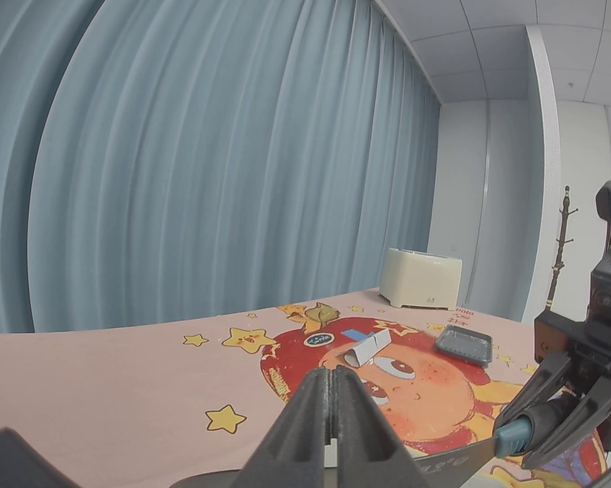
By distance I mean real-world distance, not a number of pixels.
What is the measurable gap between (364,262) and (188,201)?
120.4 centimetres

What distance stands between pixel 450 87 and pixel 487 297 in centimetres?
241.4

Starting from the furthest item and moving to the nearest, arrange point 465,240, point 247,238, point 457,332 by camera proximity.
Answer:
point 465,240, point 247,238, point 457,332

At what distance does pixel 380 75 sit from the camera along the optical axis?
1463mm

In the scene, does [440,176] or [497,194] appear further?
[440,176]

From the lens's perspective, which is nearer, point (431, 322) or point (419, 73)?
point (431, 322)

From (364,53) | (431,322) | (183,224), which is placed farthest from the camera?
(364,53)

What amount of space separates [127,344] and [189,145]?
0.716 m

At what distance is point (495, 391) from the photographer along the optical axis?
0.757ft

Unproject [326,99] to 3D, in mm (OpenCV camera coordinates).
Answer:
(107, -789, 1163)

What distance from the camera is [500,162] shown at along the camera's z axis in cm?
202.2

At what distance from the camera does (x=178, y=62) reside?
0.678 m

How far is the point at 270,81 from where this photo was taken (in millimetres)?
931

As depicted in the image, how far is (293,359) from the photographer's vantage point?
311mm

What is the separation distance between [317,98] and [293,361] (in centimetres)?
122.9

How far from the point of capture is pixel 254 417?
195 mm

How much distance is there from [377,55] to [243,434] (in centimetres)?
207.2

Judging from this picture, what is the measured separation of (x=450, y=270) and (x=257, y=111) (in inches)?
37.10

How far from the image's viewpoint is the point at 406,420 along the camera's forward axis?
0.196 meters

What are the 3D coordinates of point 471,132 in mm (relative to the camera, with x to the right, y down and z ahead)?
(1904, -1332, 2217)

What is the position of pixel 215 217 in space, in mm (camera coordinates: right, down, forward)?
(-342, -102, 873)

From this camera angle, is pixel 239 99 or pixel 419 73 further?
pixel 419 73

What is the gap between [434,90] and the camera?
2199mm
